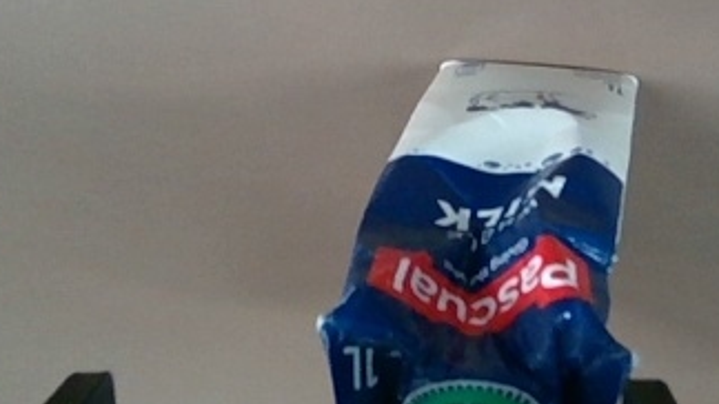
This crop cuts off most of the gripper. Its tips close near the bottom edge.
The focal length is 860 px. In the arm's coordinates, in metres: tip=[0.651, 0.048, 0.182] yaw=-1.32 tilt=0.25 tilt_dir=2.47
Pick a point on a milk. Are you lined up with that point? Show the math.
Milk: pixel (484, 318)
Going straight down, the gripper lands at: (377, 400)
Gap right in the picture: about 0.018 m
Gap up in the picture: about 0.010 m
Picture right, in the arm's axes = (cos(yaw), sin(yaw)) = (cos(-1.32), sin(-1.32)) = (0.248, -0.969)
Picture up, in the arm's axes = (-sin(yaw), cos(yaw)) = (0.969, 0.248)
Move = gap right * picture right + gap up * picture up = 0.018 * (0.248, -0.969) + 0.010 * (0.969, 0.248) = (0.014, -0.015) m
Target = tip + move = (0.651, 0.048) + (0.014, -0.015) = (0.665, 0.033) m
Length of the move = sqrt(0.014^2 + (-0.015)^2) = 0.021 m
Lined up (within 0.02 m)? 0.021 >= 0.02, so no
